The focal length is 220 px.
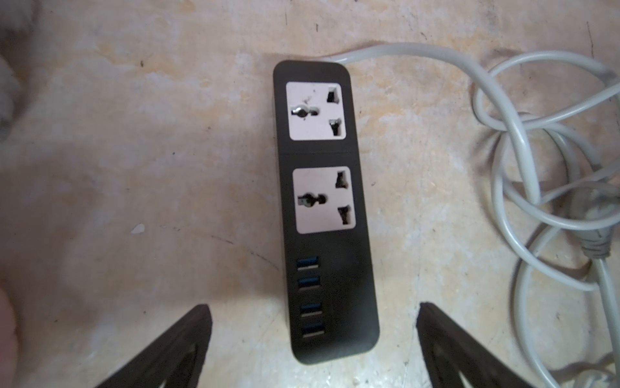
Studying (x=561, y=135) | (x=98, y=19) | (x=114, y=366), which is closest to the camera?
(x=114, y=366)

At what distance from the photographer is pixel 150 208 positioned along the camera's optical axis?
134 mm

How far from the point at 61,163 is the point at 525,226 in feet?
1.12

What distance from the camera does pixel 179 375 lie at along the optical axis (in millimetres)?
80

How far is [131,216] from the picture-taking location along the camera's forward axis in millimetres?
132

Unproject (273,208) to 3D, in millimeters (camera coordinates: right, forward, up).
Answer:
(-27, 149, -11)

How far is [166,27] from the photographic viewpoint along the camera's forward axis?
0.507ft

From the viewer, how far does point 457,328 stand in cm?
7.8

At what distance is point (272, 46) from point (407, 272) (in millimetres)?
190

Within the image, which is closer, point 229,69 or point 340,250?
point 340,250

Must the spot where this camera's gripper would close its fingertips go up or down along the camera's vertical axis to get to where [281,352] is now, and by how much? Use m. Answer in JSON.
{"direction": "down", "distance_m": 0.043}

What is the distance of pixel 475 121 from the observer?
0.20 meters

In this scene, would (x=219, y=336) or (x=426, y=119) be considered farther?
(x=426, y=119)

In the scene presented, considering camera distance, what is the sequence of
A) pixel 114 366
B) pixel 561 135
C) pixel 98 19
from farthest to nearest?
pixel 561 135
pixel 98 19
pixel 114 366

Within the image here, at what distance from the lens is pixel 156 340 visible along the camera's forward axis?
0.07 meters

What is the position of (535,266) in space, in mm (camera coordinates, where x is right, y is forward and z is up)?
(181, 177, -57)

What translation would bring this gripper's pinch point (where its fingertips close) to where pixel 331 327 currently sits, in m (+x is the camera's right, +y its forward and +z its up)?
(0.009, 0.019, -0.016)

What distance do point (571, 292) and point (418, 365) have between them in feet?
0.51

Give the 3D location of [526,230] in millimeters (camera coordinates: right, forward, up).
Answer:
(183, 187, -31)

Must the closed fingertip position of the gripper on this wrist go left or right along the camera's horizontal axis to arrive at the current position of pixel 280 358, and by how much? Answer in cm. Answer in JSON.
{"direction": "left", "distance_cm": 2.0}

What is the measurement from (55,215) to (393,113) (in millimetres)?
233

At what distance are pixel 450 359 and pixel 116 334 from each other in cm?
16.5

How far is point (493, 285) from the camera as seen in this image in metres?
0.17

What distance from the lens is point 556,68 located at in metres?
0.23

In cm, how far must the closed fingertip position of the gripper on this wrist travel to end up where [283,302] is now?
5.2

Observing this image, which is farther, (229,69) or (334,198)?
(229,69)

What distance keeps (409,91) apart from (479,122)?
0.233ft
